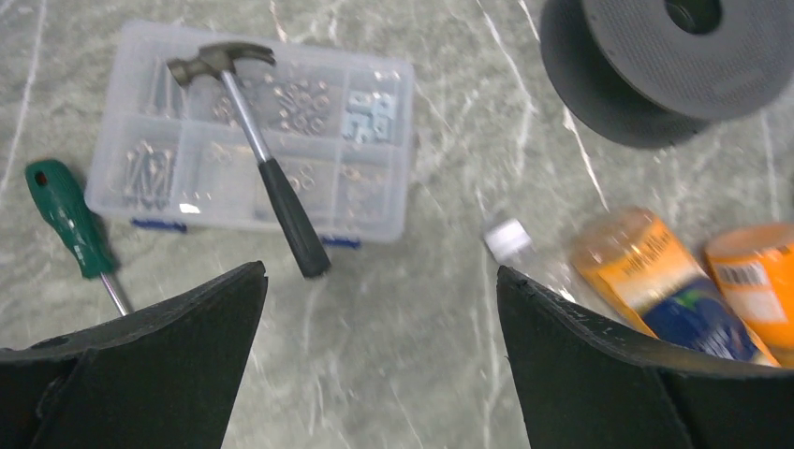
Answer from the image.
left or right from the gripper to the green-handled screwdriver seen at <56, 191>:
left
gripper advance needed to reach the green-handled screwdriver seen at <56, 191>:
9.8 cm
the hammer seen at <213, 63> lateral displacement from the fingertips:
11.3 cm to the left
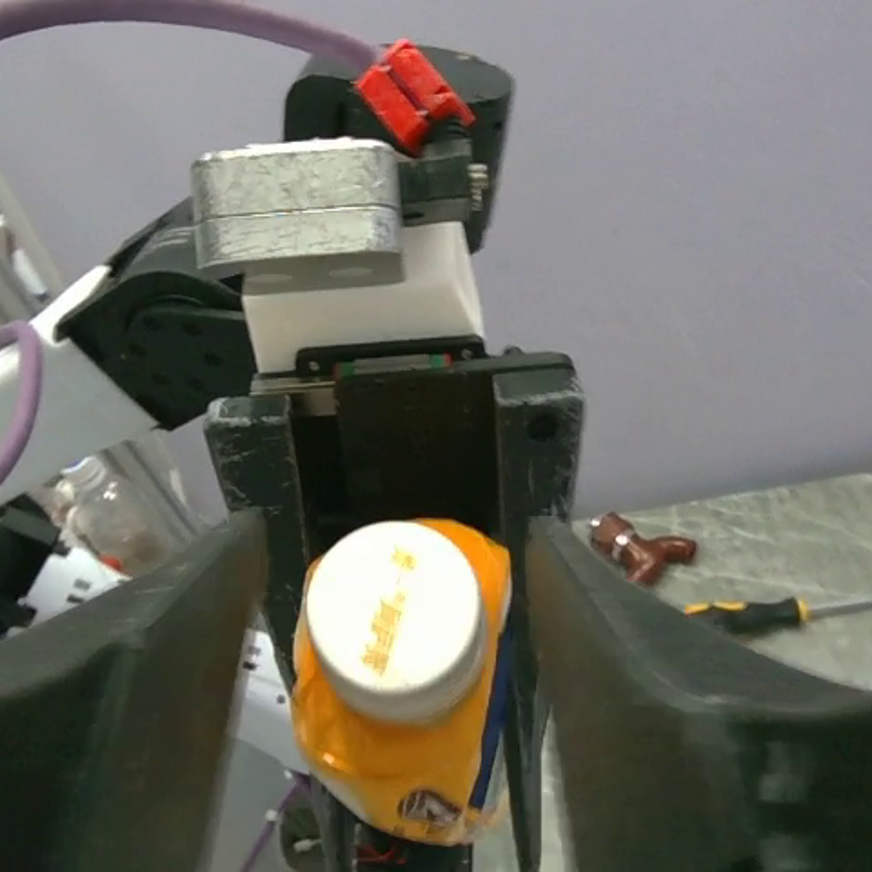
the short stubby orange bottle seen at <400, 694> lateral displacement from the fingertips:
0.2 cm to the right
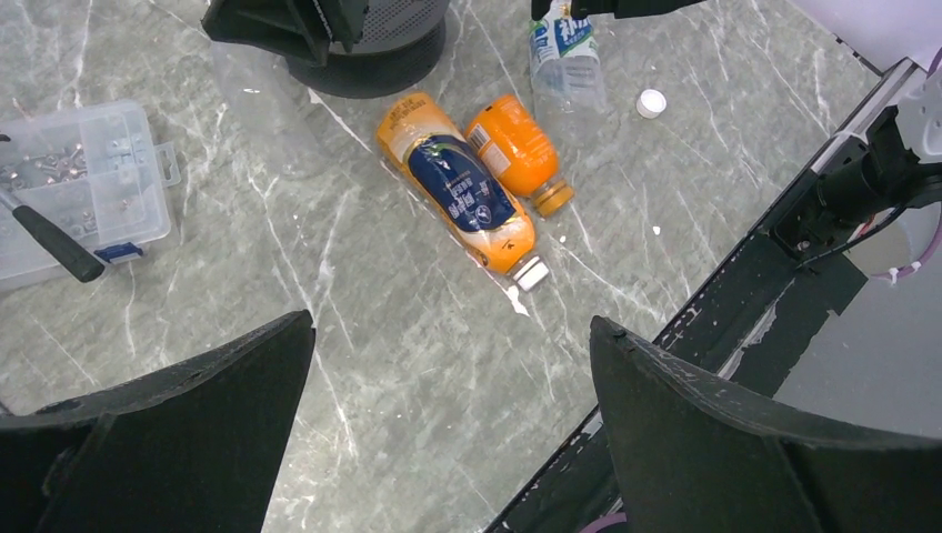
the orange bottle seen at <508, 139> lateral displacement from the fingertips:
3.9 cm to the right
